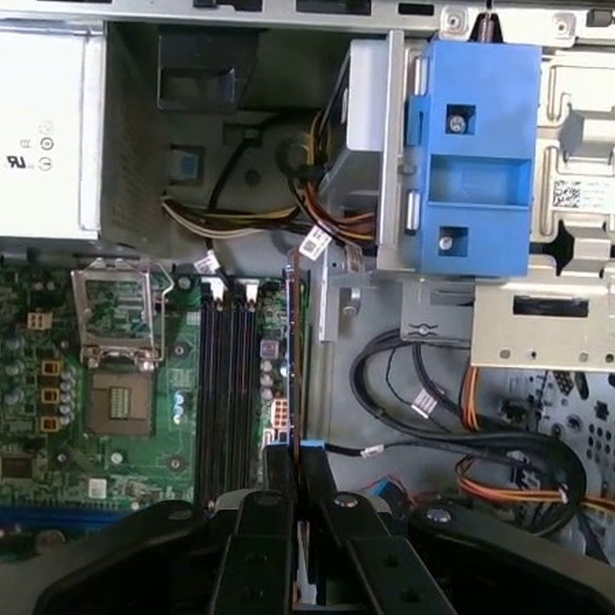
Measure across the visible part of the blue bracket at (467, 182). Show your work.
True size: about 8.2 cm
Edges: (462, 274), (475, 43)
Size in pixels = sqrt((475 - 462)^2 + (274 - 43)^2) = 231 px
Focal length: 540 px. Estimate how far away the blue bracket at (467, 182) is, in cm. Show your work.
Distance = focal length * true size / size in pixels = 540 * 8.2 / 231 = 19.2 cm
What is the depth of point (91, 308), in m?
0.348
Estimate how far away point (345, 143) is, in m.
0.204
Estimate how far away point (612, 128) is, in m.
0.195
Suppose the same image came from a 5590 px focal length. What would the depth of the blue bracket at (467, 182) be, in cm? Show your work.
Distance = focal length * true size / size in pixels = 5590 * 8.2 / 231 = 198.4 cm
